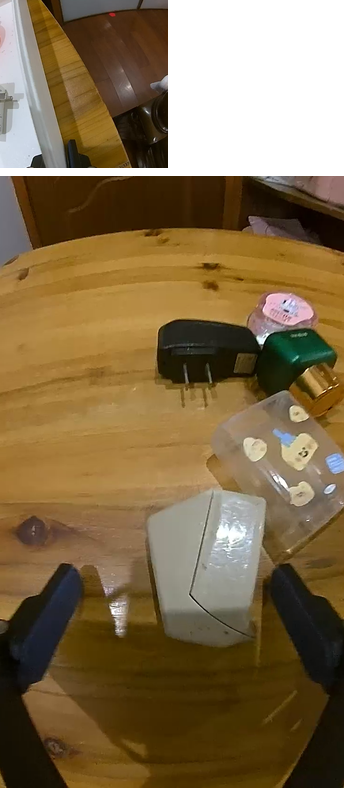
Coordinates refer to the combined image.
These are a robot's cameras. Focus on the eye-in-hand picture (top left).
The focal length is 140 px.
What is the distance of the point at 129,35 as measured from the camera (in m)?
0.988

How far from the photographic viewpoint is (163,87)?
0.336 metres

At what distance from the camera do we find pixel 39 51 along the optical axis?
155 mm

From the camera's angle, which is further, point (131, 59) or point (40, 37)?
point (131, 59)

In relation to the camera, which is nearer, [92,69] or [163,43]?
[92,69]

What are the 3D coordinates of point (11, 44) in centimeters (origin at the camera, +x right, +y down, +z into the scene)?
(-9.1, -5.5, 15.5)

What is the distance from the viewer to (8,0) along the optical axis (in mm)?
186

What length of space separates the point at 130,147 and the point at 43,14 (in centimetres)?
72.3

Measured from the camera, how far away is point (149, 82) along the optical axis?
0.860m

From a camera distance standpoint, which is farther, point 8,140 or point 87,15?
point 87,15

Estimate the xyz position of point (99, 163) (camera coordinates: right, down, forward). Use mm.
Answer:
(18, 76, 117)

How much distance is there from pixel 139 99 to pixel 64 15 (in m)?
0.775

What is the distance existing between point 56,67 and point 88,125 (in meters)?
0.071

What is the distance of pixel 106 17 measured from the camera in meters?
1.040

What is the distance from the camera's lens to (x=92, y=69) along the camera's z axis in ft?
2.851

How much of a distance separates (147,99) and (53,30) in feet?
2.645

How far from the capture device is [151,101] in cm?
35.0

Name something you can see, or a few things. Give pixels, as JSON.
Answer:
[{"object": "white tray", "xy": [26, 46]}]
